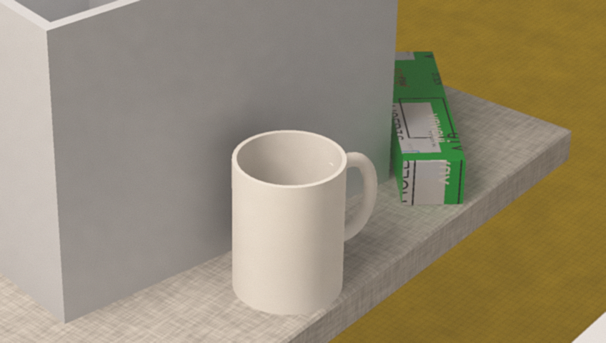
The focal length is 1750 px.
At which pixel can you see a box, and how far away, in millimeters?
[424,134], 1339 millimeters

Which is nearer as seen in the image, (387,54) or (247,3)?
(247,3)

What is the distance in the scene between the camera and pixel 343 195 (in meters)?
1.181

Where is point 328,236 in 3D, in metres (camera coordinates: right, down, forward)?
(0.017, 0.044, 1.179)

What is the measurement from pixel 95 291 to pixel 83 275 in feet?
0.062

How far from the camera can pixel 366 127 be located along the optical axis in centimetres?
131.2

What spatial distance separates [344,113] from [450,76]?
1.722 m

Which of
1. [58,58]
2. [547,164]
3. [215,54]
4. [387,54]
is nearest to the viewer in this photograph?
[58,58]

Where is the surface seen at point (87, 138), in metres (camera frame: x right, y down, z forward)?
(-0.139, -0.021, 1.131)

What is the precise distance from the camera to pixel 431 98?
139.0 cm

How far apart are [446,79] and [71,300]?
1.863 m

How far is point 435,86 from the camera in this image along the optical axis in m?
1.407

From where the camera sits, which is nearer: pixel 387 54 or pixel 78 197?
pixel 78 197

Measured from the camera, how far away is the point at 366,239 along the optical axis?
1283mm

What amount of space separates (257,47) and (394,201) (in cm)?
19.5

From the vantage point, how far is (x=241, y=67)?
1198 millimetres

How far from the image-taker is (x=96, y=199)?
1.157 m

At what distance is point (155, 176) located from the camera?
118.5 cm
